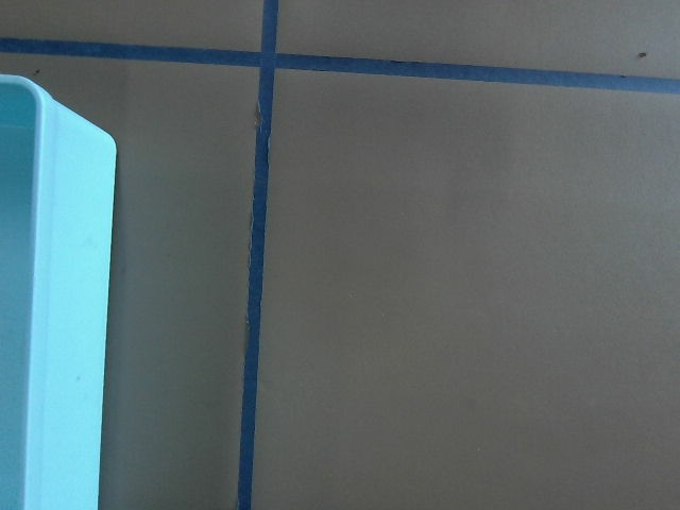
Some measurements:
**Say the depth of the surface at (328, 364).
Options: 16.8 centimeters | 35.6 centimeters**
35.6 centimeters

**In this image, which is closer: the surface at (206, 292) or the surface at (66, 296)?
Options: the surface at (66, 296) | the surface at (206, 292)**
the surface at (66, 296)

**how far away is the surface at (476, 43) from the camera in this shot
Options: 16.7 centimeters | 71.5 centimeters | 34.5 centimeters | 8.0 centimeters**
34.5 centimeters

**How far away from the viewer does the surface at (415, 490) sit?
Options: 66.5 centimeters | 36.1 centimeters**
36.1 centimeters

**What's the camera depth reading for the surface at (166, 131)?
Options: 141.1 centimeters | 34.6 centimeters | 69.8 centimeters**
34.6 centimeters

**Compute the depth of the surface at (571, 240) in camera coordinates.
Options: 35.3 centimeters | 53.5 centimeters**
35.3 centimeters

